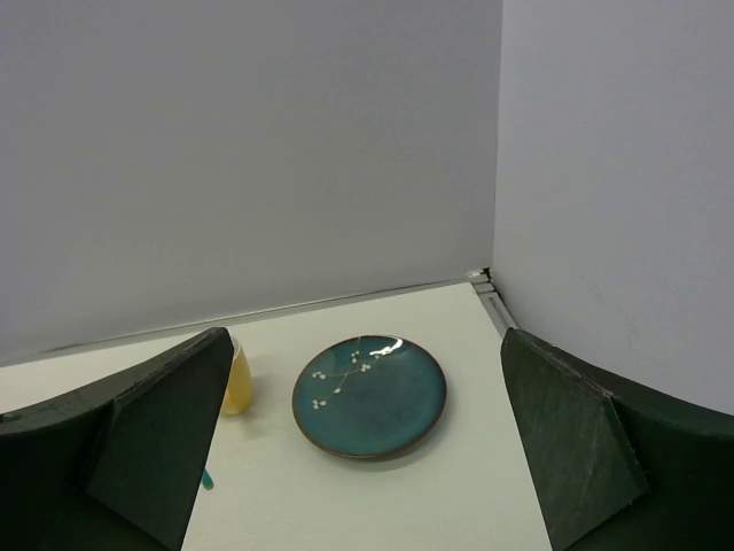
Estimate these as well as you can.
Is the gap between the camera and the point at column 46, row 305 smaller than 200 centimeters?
yes
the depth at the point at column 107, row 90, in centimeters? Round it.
Depth: 62 centimeters.
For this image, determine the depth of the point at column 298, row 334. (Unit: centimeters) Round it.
About 78 centimeters from the camera.
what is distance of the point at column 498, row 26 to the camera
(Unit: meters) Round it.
0.63 meters.
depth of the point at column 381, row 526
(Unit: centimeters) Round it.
Depth: 50 centimeters.
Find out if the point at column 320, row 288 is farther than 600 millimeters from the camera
yes
